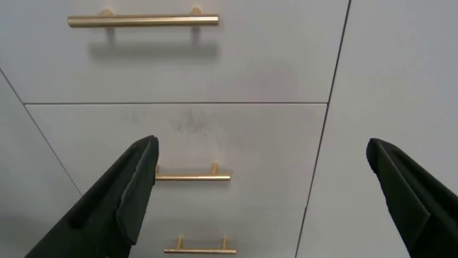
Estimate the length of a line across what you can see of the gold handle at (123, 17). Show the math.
True size ≈ 13.7 cm
Edges: (67, 19), (218, 16)
Size in the image = √((218 − 67)² + (19 − 16)²) = 151 px
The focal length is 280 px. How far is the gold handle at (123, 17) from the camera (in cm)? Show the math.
Depth = focal length × true size / size in the image = 280 × 13.7 / 151 = 25.4 cm
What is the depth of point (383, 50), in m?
0.277
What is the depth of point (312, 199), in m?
0.463
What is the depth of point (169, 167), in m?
0.413
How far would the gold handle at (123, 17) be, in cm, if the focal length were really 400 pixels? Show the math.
Depth = focal length × true size / size in the image = 400 × 13.7 / 151 = 36.3 cm
